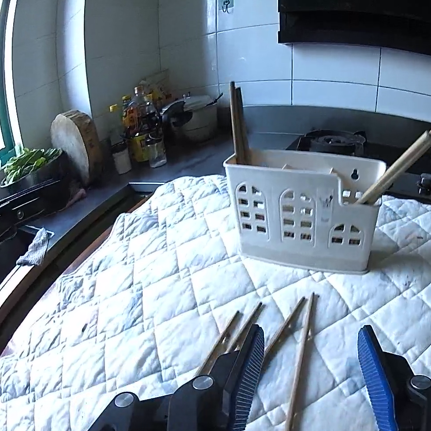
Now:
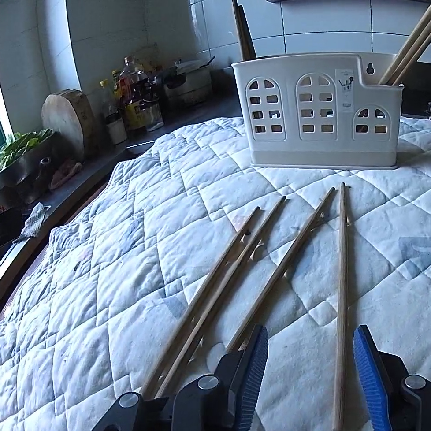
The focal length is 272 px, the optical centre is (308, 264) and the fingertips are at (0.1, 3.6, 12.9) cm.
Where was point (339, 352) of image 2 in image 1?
out of view
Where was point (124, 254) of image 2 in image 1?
[126, 330]
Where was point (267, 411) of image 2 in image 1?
out of view
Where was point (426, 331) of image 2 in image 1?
out of view
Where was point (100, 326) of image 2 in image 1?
[110, 394]
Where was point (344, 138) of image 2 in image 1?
[320, 246]
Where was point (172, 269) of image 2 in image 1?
[167, 358]
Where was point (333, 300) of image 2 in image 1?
[285, 407]
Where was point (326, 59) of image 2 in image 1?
[309, 177]
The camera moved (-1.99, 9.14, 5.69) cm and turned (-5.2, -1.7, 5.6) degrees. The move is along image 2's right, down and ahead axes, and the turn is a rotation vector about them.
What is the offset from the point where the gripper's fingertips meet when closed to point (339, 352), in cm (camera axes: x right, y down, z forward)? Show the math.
In image 1: out of view, so can't triangulate
Estimated depth ~ 15.8 cm
Right of the camera ~ 1.9 cm
Down from the camera ~ 5.3 cm
Offset = (right, down, depth) - fingertips = (1.9, 5.3, 15.8) - (0.1, 3.6, 12.9) = (1.8, 1.7, 2.9) cm
Between the fingers? no
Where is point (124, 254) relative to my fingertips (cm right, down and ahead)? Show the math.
In image 1: (126, 330)
Lens distortion: too large to triangulate
Estimated depth ~ 24.3 cm
Right of the camera ~ -19.7 cm
Down from the camera ~ -1.0 cm
Offset = (right, down, depth) - fingertips = (-19.7, -1.0, 24.3) - (0.1, 3.6, 12.9) = (-19.8, -4.6, 11.4) cm
Between the fingers? no
